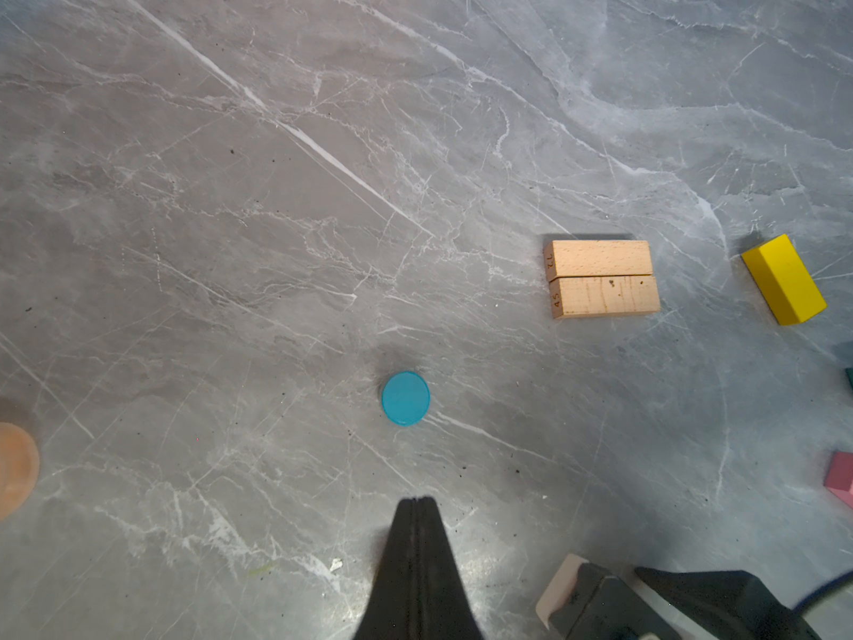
Q1. fingers to the yellow bar at pixel <773, 261> how far
Round it. Reply in plain English.
A1. The distance separating the yellow bar at pixel <773, 261> from the fingertips is 34 centimeters.

Q2. Would the gripper still be short of the pink bar at pixel <844, 478> after advancing 20 centimeters in the direction it points? Yes or no?
A2. No.

Q3. What's the horizontal offset of the pink bar at pixel <844, 478> from the tool tip in this view? Round it. Reply in plain English.
A3. The side-to-side move that centers the gripper on the pink bar at pixel <844, 478> is 31 centimeters right.

